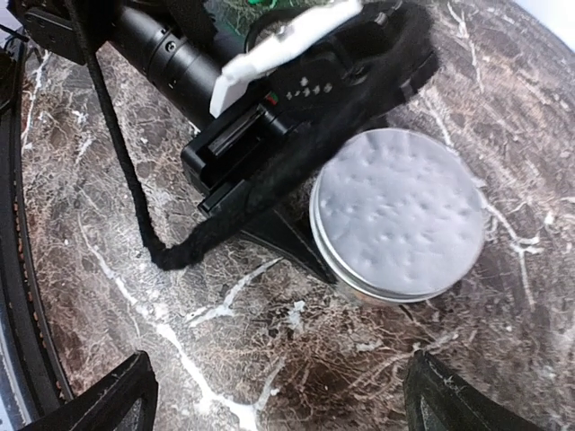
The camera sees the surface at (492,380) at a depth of 5.8 inches.
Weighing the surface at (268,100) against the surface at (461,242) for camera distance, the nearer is the surface at (461,242).
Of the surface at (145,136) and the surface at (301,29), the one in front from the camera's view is the surface at (301,29).
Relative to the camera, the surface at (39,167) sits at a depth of 9.3 inches.
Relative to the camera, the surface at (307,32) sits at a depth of 3.0 inches.
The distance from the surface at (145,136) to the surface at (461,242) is 9.3 inches.
